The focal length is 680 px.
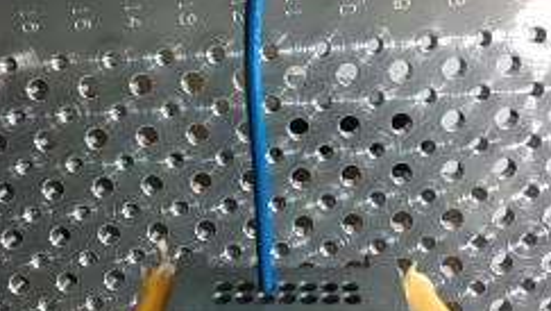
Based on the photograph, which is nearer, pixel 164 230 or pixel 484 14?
pixel 484 14

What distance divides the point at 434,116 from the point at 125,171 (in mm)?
124

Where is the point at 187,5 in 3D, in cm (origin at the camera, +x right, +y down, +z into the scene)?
(-3.3, -5.6, 25.9)

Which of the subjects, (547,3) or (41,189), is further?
(41,189)

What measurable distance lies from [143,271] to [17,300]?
5.6cm

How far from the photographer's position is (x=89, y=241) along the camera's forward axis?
11.03 inches

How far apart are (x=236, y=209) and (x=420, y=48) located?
0.095 meters

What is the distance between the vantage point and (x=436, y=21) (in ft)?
0.847

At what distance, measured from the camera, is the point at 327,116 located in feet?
0.875

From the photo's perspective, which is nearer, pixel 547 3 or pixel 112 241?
pixel 547 3

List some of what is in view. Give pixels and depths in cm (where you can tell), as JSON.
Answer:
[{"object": "perforated metal desk", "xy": [529, 187], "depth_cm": 27.2}, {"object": "grey perforated rectangular connector", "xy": [289, 298]}]

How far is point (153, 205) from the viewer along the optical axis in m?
0.276

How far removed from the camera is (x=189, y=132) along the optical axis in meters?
0.271

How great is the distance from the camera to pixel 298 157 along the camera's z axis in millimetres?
271

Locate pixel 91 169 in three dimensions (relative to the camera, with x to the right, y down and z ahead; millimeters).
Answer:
(-74, 6, 274)

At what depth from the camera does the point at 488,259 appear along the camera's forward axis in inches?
10.92

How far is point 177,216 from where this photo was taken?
0.277 meters

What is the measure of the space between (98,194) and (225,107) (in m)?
0.063
